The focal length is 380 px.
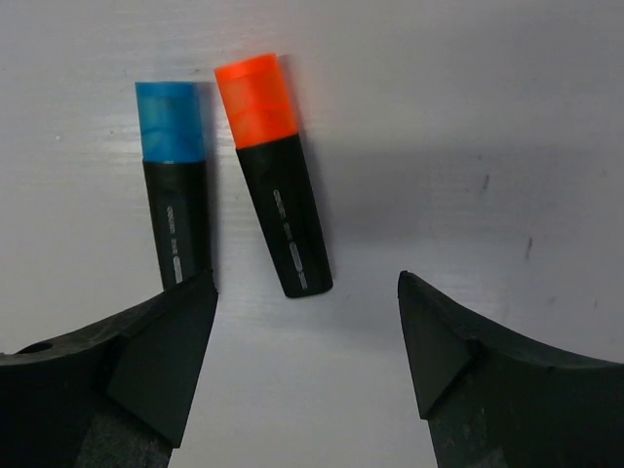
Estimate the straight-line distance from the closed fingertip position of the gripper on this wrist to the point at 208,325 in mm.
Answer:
40

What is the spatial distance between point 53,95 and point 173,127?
0.214ft

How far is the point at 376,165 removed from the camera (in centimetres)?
16.7

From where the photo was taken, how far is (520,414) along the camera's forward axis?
0.06 m

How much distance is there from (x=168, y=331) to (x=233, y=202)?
8.4 centimetres

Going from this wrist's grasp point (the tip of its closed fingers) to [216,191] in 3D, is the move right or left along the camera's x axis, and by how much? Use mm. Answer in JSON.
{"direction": "left", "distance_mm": 42}

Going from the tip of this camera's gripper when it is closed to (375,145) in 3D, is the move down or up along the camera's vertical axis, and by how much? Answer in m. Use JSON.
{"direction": "up", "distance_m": 0.056}

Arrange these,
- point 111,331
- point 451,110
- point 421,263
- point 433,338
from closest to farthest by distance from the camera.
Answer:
point 111,331, point 433,338, point 451,110, point 421,263

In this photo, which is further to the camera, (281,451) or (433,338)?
(281,451)

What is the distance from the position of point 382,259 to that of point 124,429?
4.89 inches

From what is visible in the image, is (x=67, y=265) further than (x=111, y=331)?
Yes

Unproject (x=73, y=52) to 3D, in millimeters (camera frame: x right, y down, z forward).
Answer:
(-108, -78, 165)

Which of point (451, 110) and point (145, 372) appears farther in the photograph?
point (451, 110)

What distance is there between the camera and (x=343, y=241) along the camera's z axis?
179 mm

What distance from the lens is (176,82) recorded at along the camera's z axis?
0.16 m

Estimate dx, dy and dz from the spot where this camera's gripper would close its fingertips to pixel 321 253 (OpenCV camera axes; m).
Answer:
(0.006, -0.009, 0.024)

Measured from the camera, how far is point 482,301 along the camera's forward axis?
0.18 metres

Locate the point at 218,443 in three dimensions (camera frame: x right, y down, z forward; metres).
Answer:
(-0.060, 0.125, 0.224)

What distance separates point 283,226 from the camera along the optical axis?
0.17 metres

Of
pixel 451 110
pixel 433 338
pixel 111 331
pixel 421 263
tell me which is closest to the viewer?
pixel 111 331

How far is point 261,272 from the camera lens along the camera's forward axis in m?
0.19

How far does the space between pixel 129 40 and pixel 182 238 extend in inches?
3.45

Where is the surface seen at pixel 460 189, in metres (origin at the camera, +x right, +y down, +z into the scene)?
(0.061, -0.018, 0.167)

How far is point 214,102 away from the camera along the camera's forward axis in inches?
6.54

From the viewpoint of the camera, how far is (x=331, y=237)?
17.9cm

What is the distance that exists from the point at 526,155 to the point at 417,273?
6.9 centimetres

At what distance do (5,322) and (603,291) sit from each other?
12.22 inches
